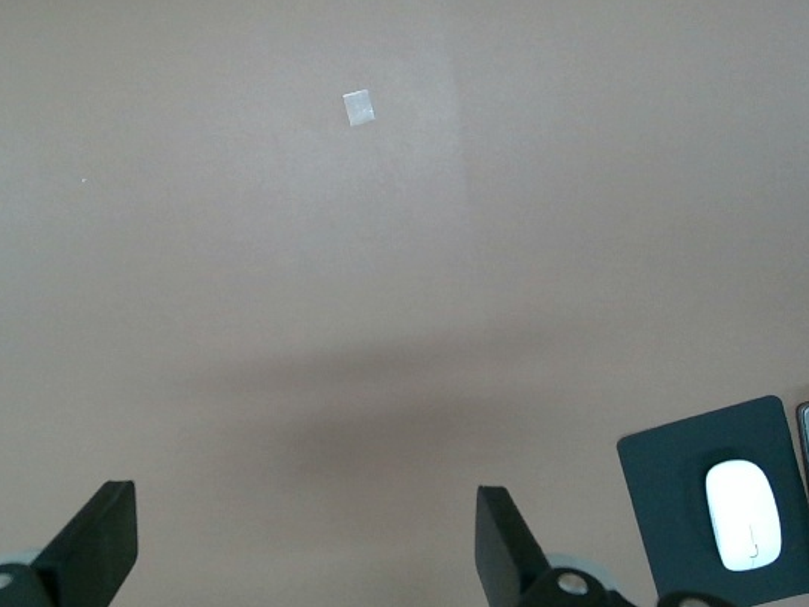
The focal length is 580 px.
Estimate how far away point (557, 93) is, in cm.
53.5
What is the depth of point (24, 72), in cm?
55.7
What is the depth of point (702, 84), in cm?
52.8
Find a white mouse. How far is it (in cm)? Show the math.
Position in the image: (745, 518)
Edges: (733, 459), (755, 569)
Size in pixels = √((755 − 733)² + (569 − 459)²) = 112 px
True size ≈ 11.0 cm
Depth = focal length × true size / size in pixels = 580 × 11.0 / 112 = 57.0 cm
